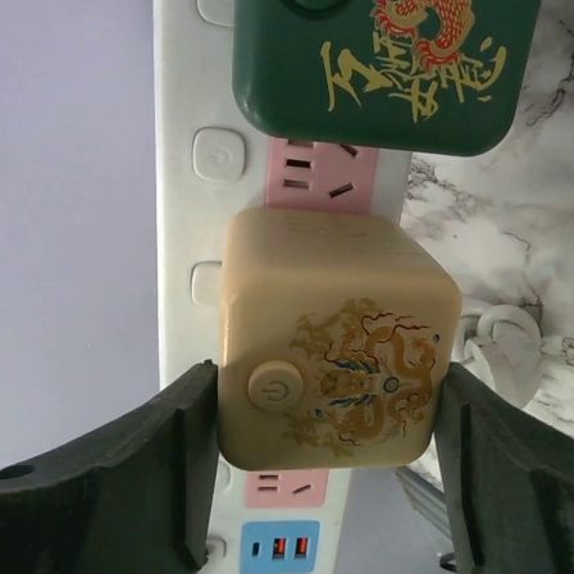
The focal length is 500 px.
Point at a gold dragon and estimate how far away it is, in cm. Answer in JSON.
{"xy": [338, 338], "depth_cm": 11.3}
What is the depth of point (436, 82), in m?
0.102
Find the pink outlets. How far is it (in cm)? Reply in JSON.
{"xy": [326, 180], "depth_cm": 14.5}
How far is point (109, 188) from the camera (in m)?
0.582
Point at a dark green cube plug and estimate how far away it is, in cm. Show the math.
Location: (382, 71)
Endpoints: (232, 78), (523, 78)
Span in pixels = 523 - 232 = 291 px
Real span ≈ 6.1 cm
Depth = focal length * real span / span in pixels = 500 * 6.1 / 291 = 10.5 cm
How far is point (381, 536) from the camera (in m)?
0.691
